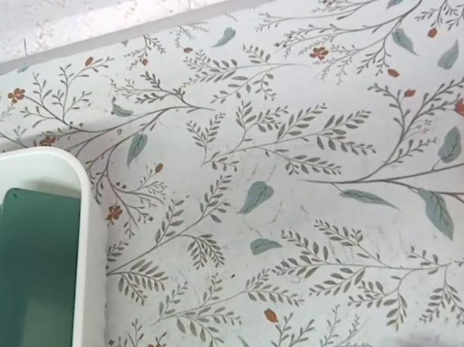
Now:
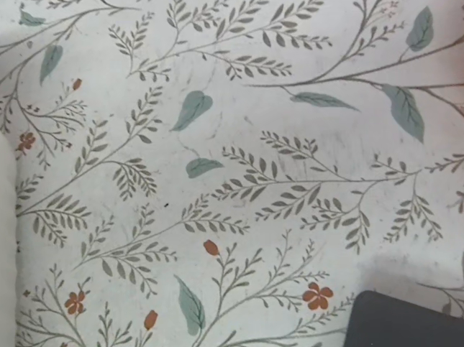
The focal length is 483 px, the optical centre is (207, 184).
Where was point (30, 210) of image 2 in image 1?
[116, 271]
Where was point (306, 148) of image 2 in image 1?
[353, 237]
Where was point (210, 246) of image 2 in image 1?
[270, 314]
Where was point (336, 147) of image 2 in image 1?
[378, 238]
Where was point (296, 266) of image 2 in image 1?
[344, 337]
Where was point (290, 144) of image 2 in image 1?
[339, 232]
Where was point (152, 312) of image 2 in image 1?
out of view
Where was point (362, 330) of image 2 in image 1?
out of view
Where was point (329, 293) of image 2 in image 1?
out of view
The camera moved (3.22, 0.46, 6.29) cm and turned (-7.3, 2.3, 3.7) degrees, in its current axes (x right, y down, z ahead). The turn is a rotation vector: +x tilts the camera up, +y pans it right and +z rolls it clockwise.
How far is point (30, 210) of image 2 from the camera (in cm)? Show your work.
In image 1: (116, 271)
Lens distortion: small, but non-square pixels can throw off triangulation
Estimated depth ≈ 31.3 cm
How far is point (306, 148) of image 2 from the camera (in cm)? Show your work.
In image 1: (353, 237)
Lens distortion: small
Corrected for the turn = (353, 237) rotated by (7.3, -2.3, -3.7) degrees = (333, 166)
Parallax in x = 333 - 306 = 27 px
Pixels from centre = 333 - 207 = 126 px
Depth = (focal length × move right - pixels from centre × move ahead) / parallax = (483 × 3.22 - 126 × 6.29) / 27 = (1555.26 - 792.54) / 27 = 762.72 / 27 = 28.2 cm
